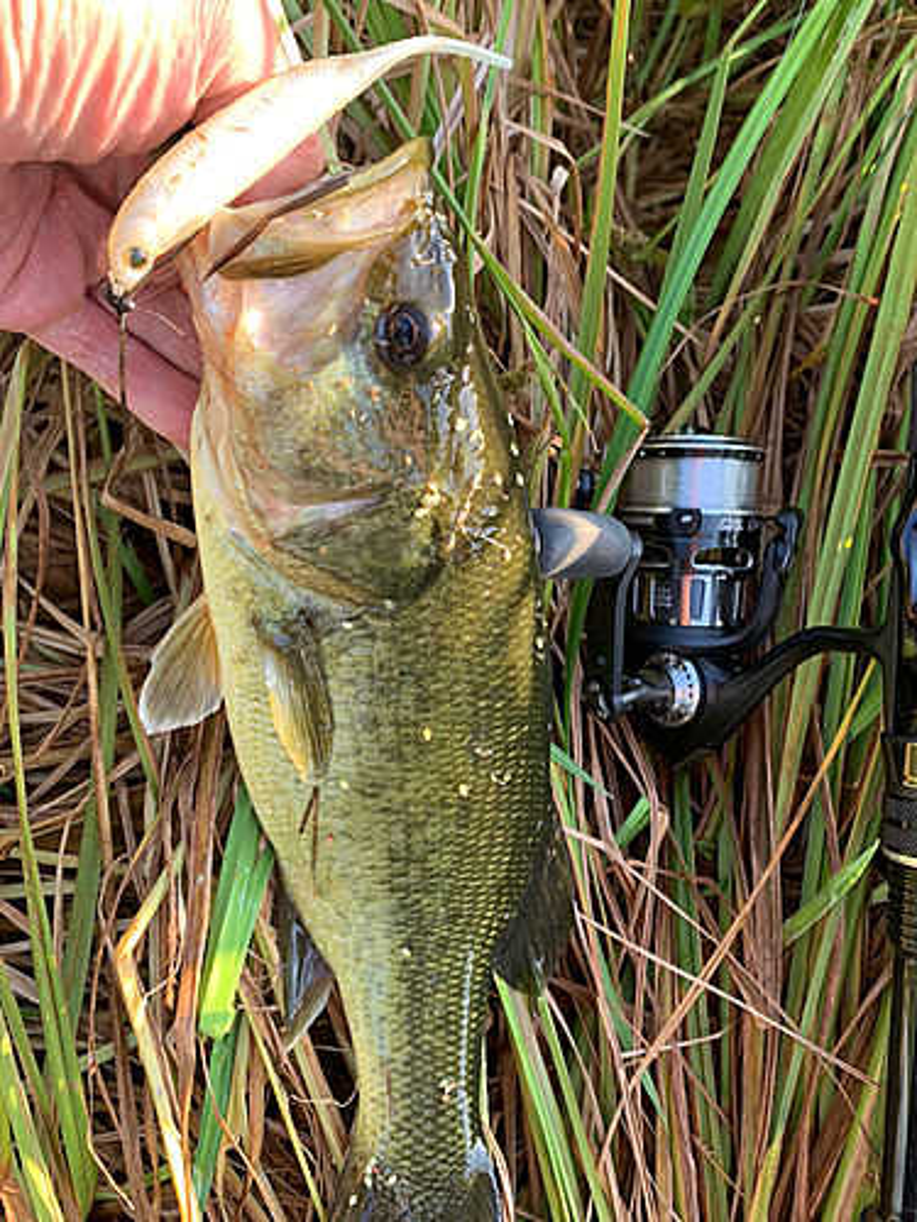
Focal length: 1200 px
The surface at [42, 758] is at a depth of 20 inches.
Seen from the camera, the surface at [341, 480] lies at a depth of 15 inches.
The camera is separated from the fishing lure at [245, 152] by 14 inches.
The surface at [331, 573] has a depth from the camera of 16 inches.
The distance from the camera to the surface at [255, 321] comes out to 15 inches.
